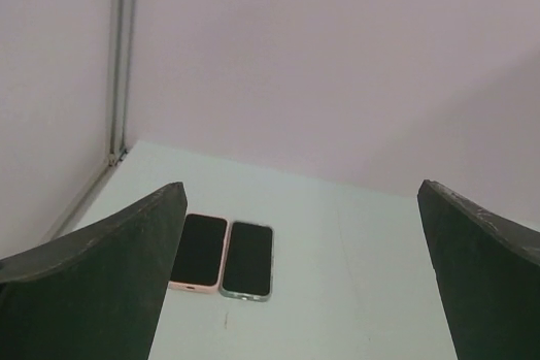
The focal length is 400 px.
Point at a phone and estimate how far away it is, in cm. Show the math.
Pixel: (248, 263)
Opposite edges: (227, 258), (271, 265)
Apparent span = sqrt((271 - 227)^2 + (265 - 258)^2) = 45 px
True span: about 6.8 cm
Depth = focal length * true span / apparent span = 400 * 6.8 / 45 = 60.4 cm
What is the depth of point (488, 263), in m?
0.092
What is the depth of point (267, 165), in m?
0.872
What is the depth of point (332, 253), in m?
0.694
